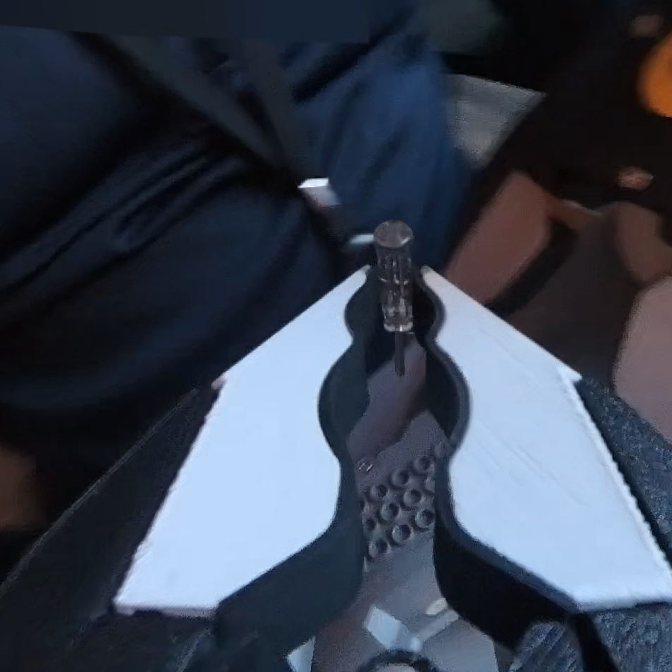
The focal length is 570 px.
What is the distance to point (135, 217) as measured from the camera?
26.6 cm

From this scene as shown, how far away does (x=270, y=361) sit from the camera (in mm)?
103

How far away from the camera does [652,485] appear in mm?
73

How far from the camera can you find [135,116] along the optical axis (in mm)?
246

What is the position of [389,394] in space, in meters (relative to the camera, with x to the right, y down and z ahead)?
(0.020, 0.020, 0.196)

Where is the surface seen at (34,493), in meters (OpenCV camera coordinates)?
(-0.204, 0.108, 0.422)

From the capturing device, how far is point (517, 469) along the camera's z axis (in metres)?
0.077

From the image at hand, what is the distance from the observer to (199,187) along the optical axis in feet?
0.868

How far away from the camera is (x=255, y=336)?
28.7 centimetres

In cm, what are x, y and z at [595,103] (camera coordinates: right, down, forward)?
(7.4, -6.6, 15.4)

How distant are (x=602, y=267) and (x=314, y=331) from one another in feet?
0.611

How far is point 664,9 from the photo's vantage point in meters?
0.142

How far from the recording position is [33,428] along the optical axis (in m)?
0.327

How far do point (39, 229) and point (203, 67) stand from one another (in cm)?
9.6
